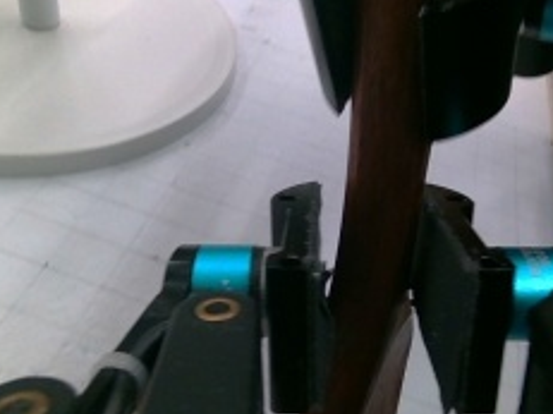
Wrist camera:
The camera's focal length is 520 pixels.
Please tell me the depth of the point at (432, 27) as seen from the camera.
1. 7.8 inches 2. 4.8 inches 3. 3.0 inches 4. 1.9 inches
3.
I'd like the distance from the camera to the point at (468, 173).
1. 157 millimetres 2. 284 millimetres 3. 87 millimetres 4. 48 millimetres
2.
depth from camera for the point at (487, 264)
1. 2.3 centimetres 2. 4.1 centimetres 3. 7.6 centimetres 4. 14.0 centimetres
3.
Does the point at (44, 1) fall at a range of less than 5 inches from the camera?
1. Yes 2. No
2.
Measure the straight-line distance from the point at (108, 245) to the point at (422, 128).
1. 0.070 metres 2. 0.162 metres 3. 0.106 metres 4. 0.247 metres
2.
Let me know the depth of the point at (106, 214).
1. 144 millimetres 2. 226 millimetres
2.
